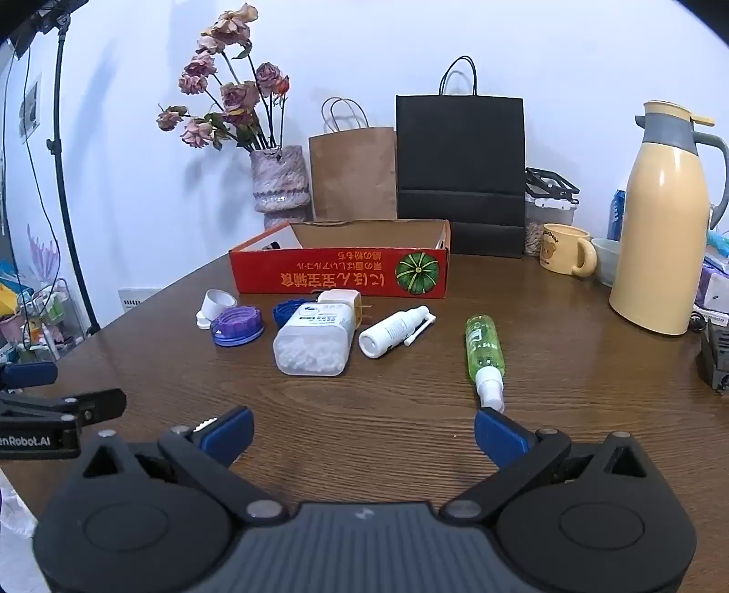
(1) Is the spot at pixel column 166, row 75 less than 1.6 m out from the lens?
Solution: yes
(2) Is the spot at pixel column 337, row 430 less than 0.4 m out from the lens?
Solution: yes
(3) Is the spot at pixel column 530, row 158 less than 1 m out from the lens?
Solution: yes
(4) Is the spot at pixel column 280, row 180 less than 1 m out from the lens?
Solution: yes
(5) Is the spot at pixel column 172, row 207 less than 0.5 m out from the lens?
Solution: no
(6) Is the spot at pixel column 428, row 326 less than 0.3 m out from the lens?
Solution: no
